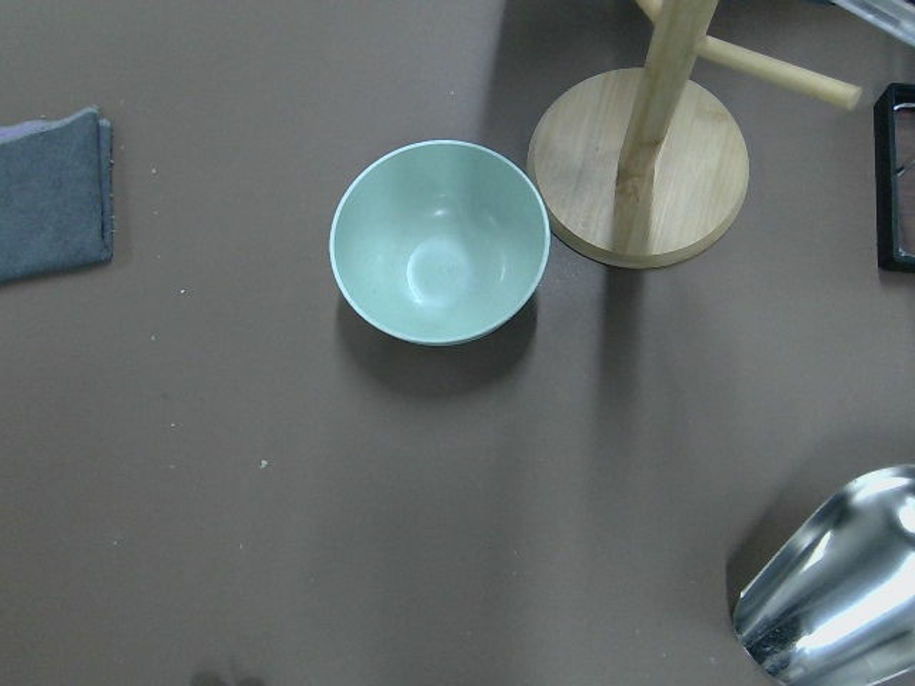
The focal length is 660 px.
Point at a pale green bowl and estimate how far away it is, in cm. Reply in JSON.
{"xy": [439, 240], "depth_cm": 44.6}
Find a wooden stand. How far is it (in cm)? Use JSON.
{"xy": [641, 173], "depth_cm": 44.1}
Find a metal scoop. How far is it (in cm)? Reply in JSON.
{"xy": [837, 586], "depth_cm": 36.4}
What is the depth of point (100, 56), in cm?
52.2
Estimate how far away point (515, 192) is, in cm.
41.0
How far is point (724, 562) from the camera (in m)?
0.391
